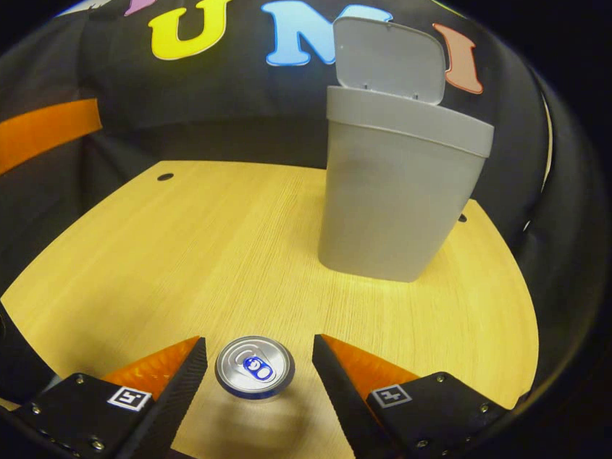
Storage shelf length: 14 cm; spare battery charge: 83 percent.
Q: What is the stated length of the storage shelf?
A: The stated length of the storage shelf is 14 cm.
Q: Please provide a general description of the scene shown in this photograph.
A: A wrist or hand-held camera looks over a light wooden table surrounded by dark material, with colourful letters along the top. A grey container with its lid raised stands towards the back of the table. In the foreground, a metal drink can is positioned between two dark gripper fingers with orange inner parts.
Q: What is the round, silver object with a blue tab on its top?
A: A drink can
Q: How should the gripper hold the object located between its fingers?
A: Gently by its sides, kept upright
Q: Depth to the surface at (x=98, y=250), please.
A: around 308 mm
